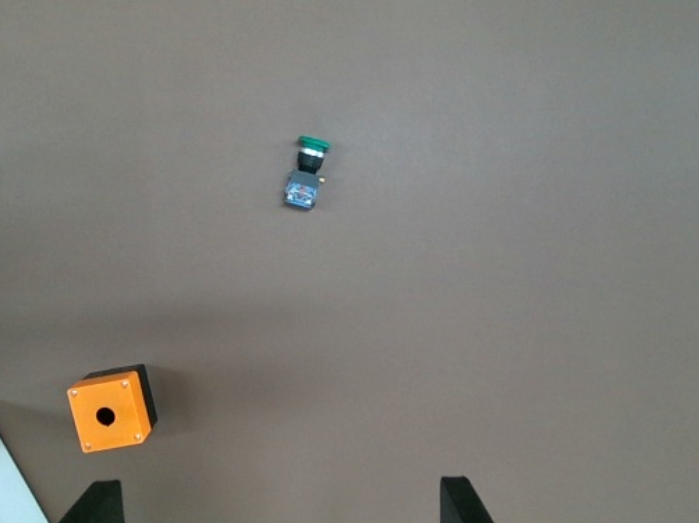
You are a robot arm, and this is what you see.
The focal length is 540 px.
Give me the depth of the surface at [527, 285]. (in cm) 67.7 centimetres
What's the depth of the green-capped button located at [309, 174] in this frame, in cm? 61.7 centimetres
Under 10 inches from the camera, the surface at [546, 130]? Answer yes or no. no
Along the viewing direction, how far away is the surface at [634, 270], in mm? 686 millimetres
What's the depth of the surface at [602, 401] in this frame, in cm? 70.1 centimetres
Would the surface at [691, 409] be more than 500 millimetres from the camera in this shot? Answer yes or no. yes
